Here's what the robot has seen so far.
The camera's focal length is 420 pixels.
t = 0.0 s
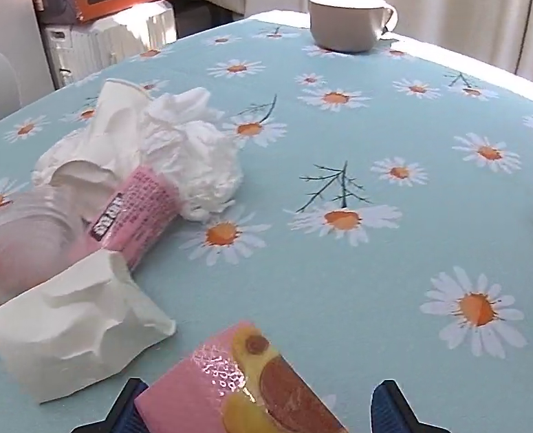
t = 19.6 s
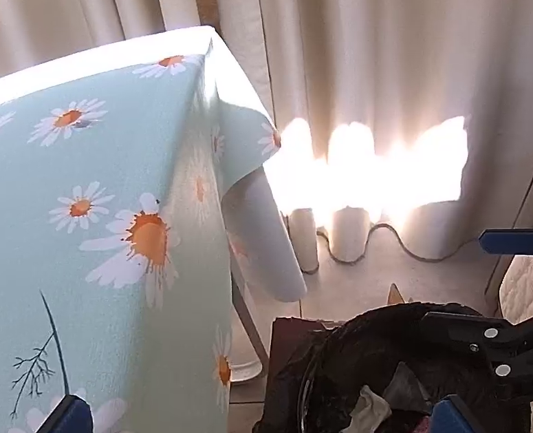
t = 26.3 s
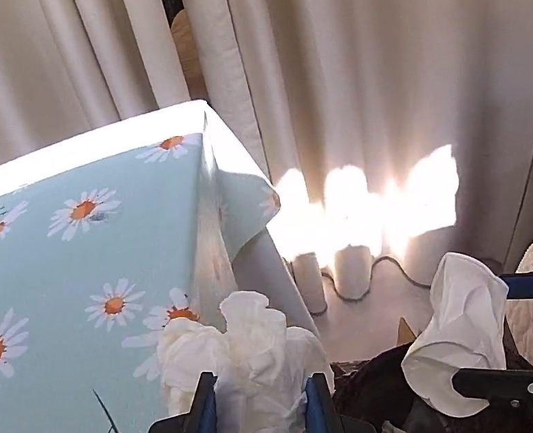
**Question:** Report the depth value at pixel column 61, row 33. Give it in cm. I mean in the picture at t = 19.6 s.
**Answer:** 68.5

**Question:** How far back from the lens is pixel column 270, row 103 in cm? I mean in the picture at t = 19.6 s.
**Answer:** 78.4

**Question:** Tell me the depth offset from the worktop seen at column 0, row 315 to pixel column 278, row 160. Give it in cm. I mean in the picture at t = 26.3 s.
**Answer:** 57.9

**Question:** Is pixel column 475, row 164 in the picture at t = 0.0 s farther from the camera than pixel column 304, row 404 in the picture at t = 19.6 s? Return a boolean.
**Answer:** false

